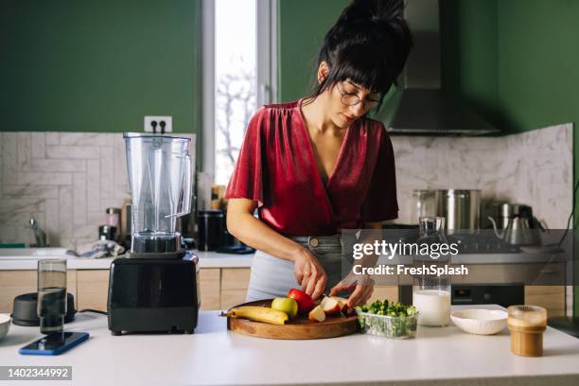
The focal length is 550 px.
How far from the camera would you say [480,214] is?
337 cm

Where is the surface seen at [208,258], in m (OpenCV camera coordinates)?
(-0.40, 0.32, 2.70)

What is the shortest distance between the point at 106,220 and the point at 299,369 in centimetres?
236

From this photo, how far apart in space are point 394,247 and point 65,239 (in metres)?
1.89

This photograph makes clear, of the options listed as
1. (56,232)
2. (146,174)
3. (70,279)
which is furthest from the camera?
(56,232)

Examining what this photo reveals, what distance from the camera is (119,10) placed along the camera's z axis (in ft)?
10.7

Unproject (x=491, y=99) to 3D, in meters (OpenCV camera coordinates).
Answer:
(1.29, -0.59, 3.50)

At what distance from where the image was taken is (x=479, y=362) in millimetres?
1145

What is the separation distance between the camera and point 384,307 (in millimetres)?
1347

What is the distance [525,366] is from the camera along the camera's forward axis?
1.12 metres

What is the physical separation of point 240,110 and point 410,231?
130 cm

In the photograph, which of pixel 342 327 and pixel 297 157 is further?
pixel 297 157

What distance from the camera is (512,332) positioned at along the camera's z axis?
121 cm

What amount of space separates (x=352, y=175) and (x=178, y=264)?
0.64 metres

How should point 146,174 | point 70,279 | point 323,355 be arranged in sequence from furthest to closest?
point 70,279, point 146,174, point 323,355

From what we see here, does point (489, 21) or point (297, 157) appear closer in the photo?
point (297, 157)

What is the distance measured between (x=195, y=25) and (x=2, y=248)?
1687mm

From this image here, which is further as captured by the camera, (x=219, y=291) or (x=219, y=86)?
(x=219, y=86)

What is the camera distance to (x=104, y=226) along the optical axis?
2998 mm

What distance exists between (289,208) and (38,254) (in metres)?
1.81

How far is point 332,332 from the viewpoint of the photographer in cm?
131

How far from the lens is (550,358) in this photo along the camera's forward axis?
3.89ft

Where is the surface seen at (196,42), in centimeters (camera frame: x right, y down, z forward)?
(-56, -91, 333)
